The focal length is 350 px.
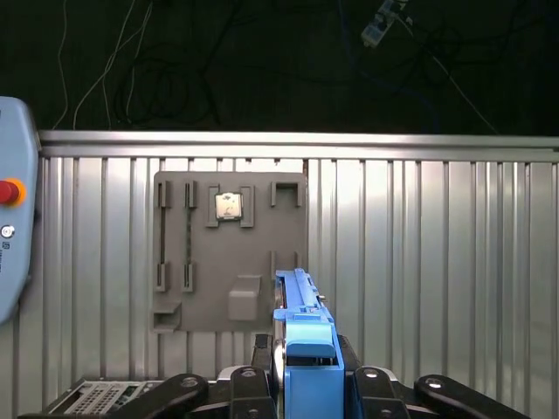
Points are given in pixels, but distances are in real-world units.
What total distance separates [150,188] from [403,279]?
0.38 metres

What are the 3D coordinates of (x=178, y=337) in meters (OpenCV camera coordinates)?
(-0.140, 0.171, 0.476)

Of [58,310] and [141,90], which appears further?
[141,90]

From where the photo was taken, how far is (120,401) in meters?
0.41

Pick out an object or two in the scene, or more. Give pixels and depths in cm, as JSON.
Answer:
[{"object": "grey fixture plate", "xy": [228, 253], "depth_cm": 46.9}, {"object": "disk", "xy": [300, 301], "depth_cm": 17.1}]

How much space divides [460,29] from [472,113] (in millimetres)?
329

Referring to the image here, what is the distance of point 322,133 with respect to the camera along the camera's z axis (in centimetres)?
48.4

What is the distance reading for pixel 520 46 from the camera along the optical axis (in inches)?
52.69

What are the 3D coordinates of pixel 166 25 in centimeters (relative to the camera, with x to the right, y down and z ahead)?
(-43.1, -71.8, 130.3)

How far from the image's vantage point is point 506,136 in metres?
0.49

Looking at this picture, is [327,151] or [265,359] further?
[327,151]

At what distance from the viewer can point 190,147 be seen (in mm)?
479

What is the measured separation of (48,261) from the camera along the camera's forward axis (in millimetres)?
475

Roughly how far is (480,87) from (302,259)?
4.188 feet

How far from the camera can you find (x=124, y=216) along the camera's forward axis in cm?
47.6

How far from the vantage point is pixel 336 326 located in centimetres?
48.3

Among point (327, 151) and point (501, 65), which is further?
point (501, 65)

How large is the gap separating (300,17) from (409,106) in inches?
21.22
